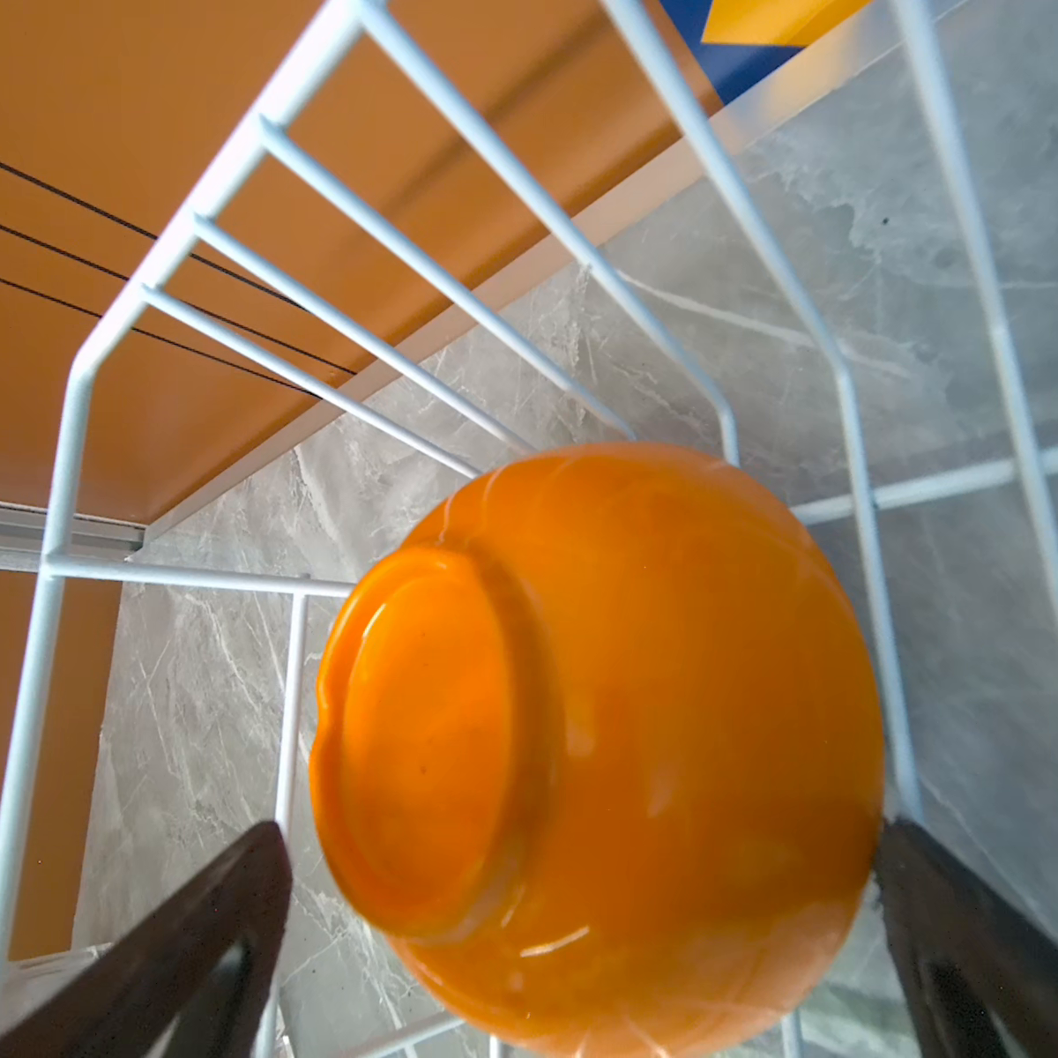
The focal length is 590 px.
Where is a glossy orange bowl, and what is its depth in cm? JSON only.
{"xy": [597, 733], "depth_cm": 7.8}
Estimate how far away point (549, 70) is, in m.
0.193
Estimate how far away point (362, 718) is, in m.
0.095
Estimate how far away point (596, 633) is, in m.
0.081
